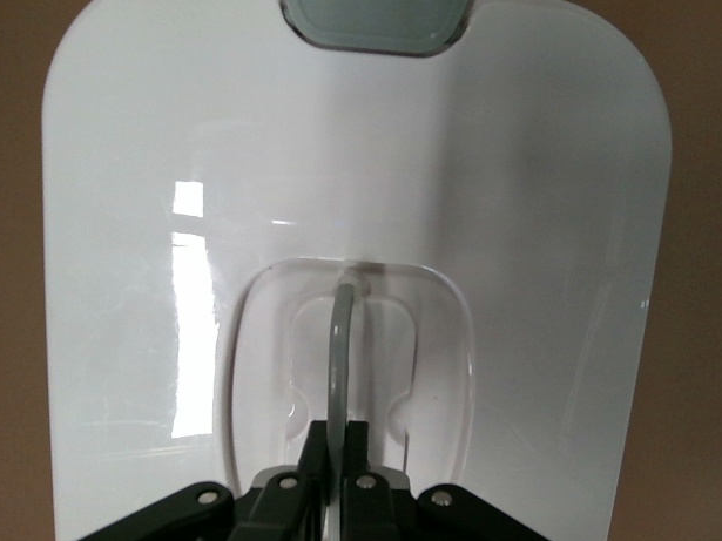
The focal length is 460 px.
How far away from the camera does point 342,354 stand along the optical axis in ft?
0.59

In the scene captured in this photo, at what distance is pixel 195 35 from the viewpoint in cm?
19.8

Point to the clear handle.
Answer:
(342, 343)

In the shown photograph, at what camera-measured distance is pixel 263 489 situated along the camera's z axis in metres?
0.12

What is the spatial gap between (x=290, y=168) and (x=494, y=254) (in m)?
0.10

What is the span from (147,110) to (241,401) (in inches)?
5.65

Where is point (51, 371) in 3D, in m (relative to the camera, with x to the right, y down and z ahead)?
(-0.150, 0.049, 0.219)

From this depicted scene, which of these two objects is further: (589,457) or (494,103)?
(589,457)

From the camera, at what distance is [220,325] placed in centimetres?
21.8

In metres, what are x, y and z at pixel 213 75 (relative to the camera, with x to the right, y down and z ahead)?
(-0.065, -0.086, 0.202)

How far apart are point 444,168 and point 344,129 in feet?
0.16

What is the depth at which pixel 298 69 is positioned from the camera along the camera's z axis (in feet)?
0.66

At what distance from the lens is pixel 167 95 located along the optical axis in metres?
0.20

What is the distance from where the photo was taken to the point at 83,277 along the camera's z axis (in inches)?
8.40

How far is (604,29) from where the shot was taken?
210 millimetres

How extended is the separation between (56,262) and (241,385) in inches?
4.07

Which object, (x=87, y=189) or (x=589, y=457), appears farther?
(x=589, y=457)
